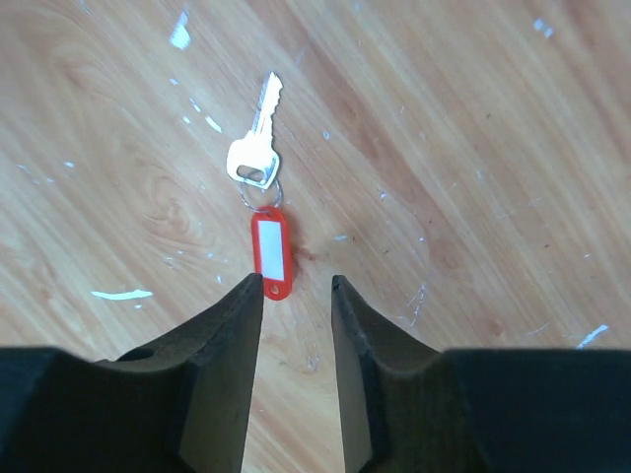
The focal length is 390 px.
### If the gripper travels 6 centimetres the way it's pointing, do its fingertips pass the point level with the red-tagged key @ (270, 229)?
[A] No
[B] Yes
B

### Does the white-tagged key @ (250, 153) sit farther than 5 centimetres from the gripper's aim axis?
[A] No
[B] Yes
A

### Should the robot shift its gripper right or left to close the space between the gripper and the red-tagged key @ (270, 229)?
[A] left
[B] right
A

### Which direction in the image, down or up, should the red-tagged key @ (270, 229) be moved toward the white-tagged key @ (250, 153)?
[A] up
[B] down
A

